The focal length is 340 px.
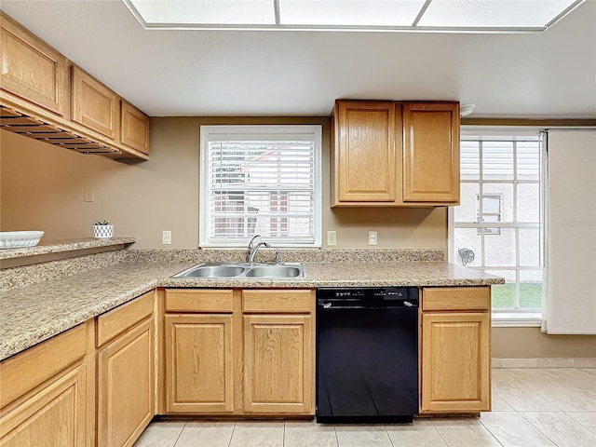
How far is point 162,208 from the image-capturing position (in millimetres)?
2773

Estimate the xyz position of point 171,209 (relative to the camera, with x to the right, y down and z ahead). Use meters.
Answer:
(-1.03, -0.12, 2.78)

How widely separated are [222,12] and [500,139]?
99.1 inches

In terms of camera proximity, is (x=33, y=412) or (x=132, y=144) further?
(x=132, y=144)

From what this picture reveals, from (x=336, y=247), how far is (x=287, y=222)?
0.46 metres

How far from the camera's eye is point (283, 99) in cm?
236

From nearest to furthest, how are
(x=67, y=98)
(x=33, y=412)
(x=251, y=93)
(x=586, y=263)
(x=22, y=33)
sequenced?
(x=33, y=412)
(x=22, y=33)
(x=67, y=98)
(x=251, y=93)
(x=586, y=263)

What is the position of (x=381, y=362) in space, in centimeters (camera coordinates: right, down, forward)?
(49, 81, 198)

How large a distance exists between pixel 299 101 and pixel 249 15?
102 cm

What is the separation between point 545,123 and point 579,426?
7.26 feet

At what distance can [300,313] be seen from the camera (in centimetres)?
198

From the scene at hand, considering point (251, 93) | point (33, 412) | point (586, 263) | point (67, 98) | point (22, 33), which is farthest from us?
point (586, 263)

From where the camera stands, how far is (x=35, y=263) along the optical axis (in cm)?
184

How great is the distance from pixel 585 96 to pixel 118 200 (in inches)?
139

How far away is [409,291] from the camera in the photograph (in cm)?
198

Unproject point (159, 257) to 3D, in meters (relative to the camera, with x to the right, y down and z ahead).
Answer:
(-1.11, 0.27, 2.72)

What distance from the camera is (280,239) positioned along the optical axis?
9.13ft

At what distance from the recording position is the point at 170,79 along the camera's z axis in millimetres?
2037

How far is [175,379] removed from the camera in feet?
6.50

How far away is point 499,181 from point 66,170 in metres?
3.60

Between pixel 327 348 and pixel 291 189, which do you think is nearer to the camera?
pixel 327 348

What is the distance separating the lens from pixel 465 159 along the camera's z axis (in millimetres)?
2902

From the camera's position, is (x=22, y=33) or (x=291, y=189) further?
(x=291, y=189)
